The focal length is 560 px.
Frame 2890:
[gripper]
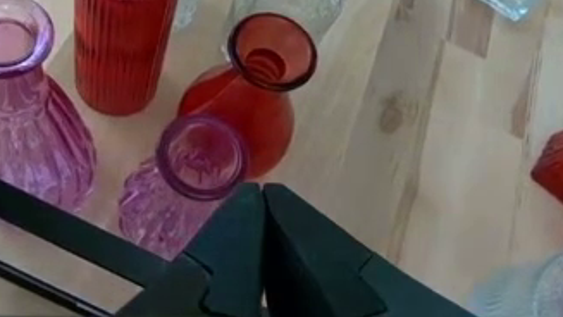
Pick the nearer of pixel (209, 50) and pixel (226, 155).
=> pixel (226, 155)
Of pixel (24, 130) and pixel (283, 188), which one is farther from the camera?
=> pixel (24, 130)
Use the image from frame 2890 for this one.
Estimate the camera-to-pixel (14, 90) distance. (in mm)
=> 190
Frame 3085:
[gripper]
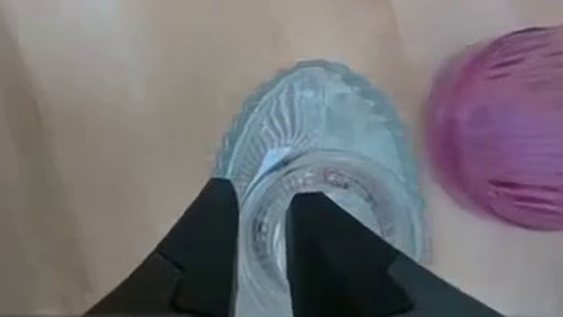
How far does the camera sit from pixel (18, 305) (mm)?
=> 165
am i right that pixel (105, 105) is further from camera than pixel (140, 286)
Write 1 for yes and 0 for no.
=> 1
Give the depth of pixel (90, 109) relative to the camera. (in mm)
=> 168
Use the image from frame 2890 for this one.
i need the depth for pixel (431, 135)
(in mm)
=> 456
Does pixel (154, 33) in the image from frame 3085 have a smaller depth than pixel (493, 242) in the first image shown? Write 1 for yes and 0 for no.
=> 1
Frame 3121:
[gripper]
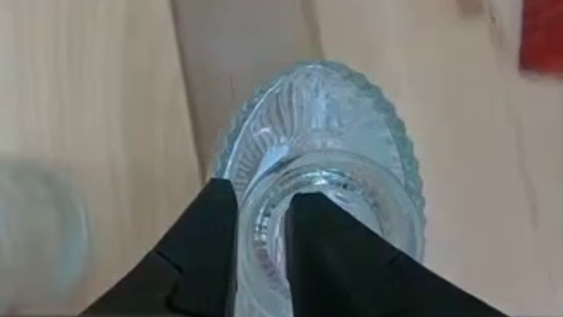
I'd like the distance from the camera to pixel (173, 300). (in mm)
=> 62
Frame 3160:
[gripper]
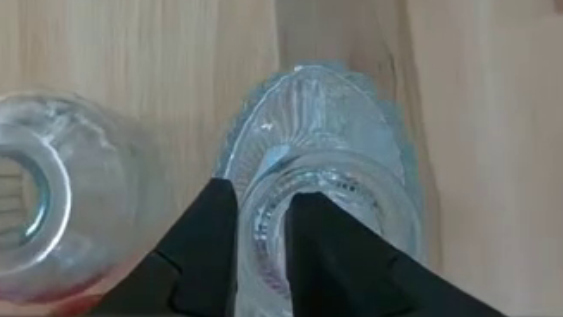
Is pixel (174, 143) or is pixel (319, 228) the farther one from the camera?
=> pixel (174, 143)
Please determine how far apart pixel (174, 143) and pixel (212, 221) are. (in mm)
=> 144
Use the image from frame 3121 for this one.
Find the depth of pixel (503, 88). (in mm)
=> 283
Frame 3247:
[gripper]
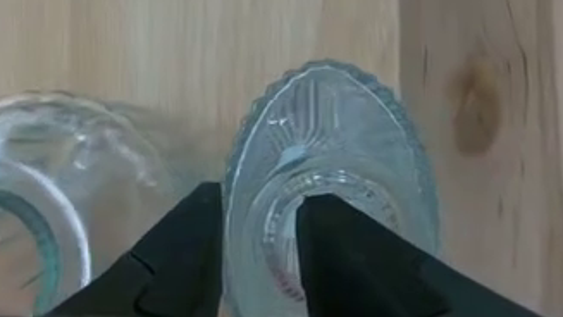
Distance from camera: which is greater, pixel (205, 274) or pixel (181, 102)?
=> pixel (181, 102)
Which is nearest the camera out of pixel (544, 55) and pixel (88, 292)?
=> pixel (88, 292)
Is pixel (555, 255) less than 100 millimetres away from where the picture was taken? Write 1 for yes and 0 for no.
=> 0
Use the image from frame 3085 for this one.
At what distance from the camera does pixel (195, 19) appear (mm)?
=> 175
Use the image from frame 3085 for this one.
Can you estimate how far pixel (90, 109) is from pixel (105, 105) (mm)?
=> 5
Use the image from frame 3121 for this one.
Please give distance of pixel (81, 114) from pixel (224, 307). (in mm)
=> 181
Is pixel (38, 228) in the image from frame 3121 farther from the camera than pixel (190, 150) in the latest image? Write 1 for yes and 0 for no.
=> 1
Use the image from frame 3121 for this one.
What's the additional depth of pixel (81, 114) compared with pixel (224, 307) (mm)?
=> 160
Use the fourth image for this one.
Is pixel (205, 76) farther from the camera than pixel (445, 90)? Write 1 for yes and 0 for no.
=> 0
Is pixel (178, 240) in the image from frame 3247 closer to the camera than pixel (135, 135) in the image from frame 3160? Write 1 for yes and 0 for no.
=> 1
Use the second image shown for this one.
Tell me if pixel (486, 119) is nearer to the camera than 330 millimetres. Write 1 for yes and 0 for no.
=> 1
